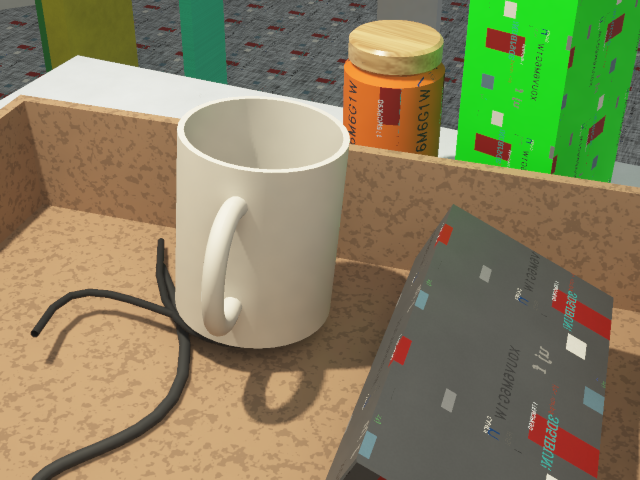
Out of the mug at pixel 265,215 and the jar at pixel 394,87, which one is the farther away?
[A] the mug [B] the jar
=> [B] the jar
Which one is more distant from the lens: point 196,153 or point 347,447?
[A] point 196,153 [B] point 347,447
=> [A] point 196,153
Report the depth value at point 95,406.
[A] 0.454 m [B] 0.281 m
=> [A] 0.454 m
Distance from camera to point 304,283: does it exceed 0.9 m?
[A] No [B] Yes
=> [A] No
